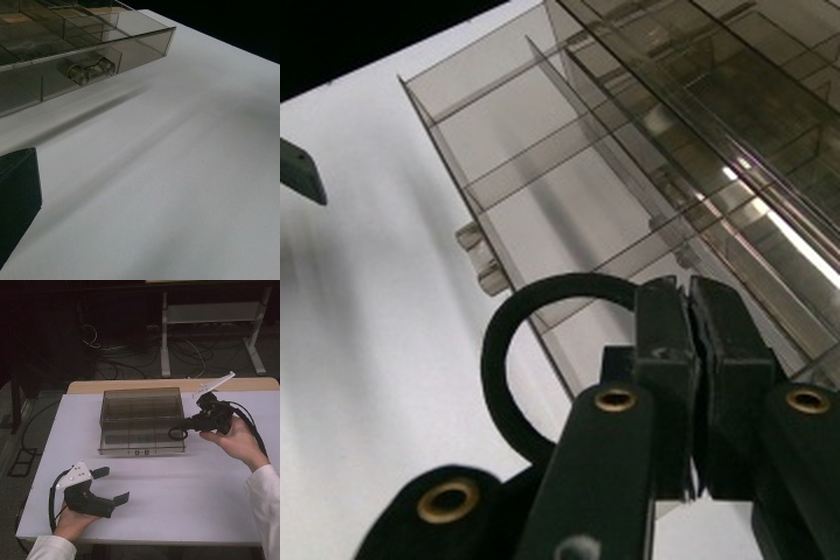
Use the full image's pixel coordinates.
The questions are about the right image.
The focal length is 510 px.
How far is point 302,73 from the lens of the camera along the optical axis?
50.2cm

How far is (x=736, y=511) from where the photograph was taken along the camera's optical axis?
8.09 inches

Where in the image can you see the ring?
(491, 360)

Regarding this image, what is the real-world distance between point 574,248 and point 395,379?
0.400 ft

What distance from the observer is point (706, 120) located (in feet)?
0.580

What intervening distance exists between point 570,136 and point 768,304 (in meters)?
0.113

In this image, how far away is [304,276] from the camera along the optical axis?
0.347 meters

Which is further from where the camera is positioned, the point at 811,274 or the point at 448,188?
the point at 448,188

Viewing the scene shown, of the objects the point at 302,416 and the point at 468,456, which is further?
the point at 302,416

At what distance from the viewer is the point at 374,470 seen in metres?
0.266

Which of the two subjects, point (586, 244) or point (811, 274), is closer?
point (811, 274)

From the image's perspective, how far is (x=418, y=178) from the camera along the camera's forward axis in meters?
0.366

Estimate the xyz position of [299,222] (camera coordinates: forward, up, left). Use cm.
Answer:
(37.4, 3.9, 17.6)

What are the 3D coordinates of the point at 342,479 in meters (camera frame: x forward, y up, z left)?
(0.269, -0.100, 0.107)

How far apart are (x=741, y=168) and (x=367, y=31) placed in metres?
0.432

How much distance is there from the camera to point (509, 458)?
248 millimetres

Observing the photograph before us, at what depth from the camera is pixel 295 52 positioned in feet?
1.605

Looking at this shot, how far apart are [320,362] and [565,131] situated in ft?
0.644
